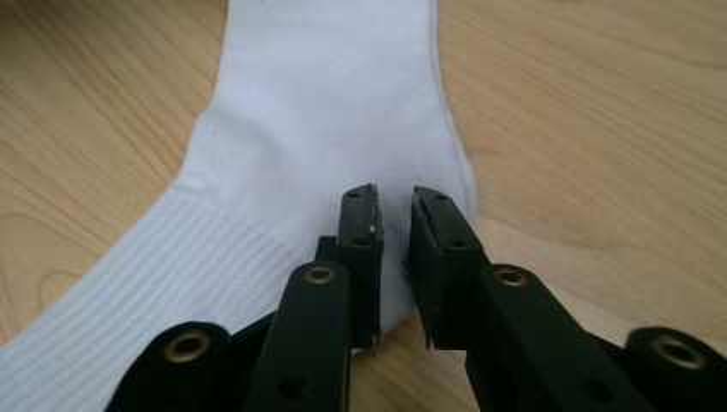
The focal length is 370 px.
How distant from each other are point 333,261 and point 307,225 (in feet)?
0.103

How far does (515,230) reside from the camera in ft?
0.386

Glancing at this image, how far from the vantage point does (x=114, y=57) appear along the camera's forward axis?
153mm

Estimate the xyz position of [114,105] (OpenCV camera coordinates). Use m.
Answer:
(-0.095, -0.038, 0.142)

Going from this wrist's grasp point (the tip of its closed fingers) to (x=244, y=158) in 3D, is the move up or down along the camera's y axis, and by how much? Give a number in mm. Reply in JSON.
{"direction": "up", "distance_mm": 22}

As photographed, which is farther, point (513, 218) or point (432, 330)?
point (513, 218)

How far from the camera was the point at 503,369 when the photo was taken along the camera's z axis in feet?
0.197

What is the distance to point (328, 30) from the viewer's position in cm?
15.4

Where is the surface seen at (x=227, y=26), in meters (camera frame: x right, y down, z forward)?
(-0.058, -0.076, 0.158)

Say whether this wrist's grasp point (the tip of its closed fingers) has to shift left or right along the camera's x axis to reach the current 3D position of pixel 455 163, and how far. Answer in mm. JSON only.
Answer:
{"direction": "right", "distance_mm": 21}

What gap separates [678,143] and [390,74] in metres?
0.106

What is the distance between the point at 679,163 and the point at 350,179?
115mm

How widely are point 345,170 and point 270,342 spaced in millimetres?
69

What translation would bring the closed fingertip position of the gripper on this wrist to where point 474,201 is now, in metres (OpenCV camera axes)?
(0.028, -0.008, 0.010)

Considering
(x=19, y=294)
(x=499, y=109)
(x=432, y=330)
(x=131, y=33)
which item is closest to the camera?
(x=432, y=330)

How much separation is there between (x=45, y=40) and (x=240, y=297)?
150mm

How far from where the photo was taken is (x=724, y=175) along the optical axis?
0.126 m

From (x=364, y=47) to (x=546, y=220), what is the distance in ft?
0.311

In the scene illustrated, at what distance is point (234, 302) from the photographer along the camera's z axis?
0.341 feet

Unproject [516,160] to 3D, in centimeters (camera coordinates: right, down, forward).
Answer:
(5.4, -1.6, 12.9)

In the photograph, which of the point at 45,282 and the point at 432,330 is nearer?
the point at 432,330

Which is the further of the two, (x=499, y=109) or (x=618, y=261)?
(x=499, y=109)

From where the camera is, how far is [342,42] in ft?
0.493

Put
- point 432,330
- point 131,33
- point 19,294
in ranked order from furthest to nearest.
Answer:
point 131,33, point 19,294, point 432,330

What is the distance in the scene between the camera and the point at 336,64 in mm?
145

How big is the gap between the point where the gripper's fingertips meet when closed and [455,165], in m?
0.030

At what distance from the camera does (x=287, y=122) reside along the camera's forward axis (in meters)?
0.132
